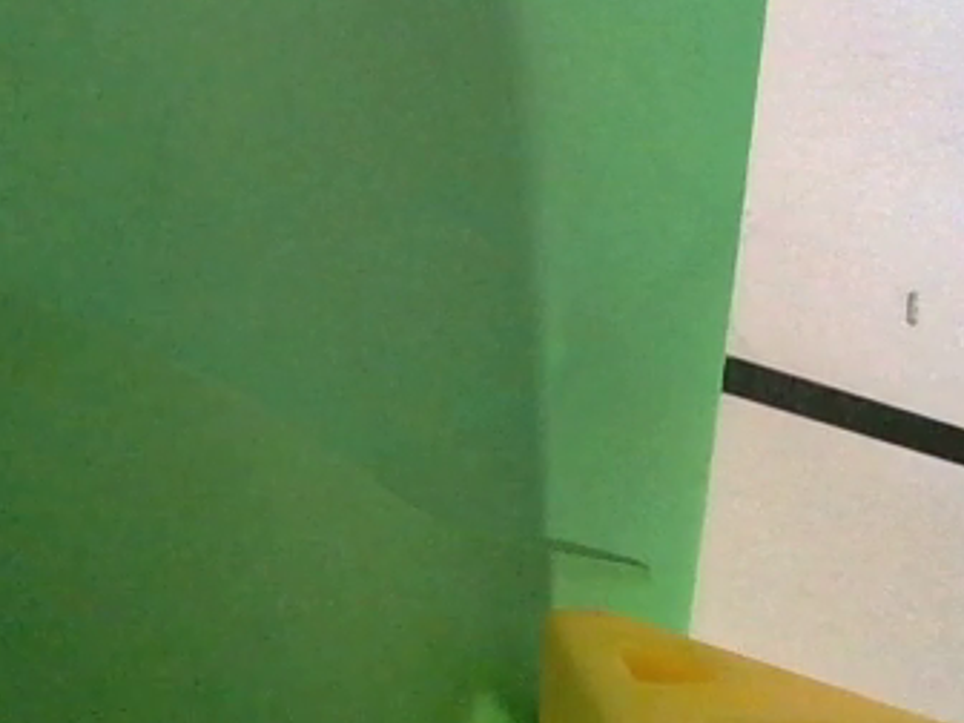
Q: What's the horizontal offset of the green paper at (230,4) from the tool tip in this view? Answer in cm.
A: left: 1.5
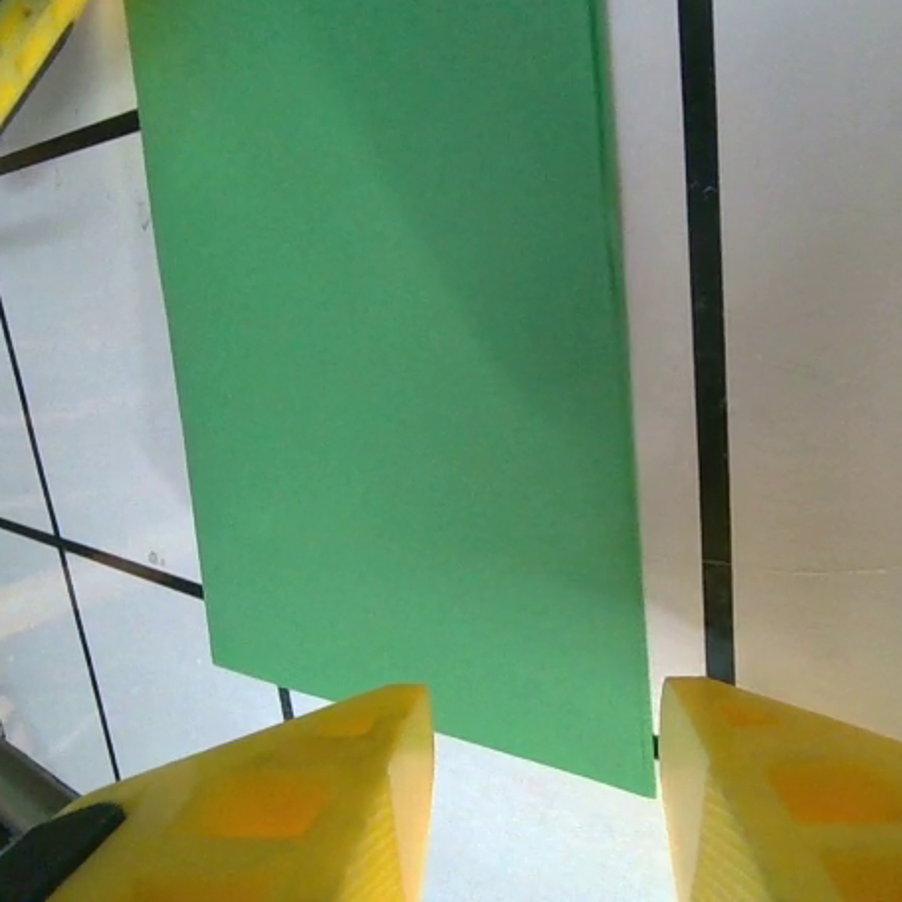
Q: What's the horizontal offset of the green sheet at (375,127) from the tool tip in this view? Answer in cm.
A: left: 2.4
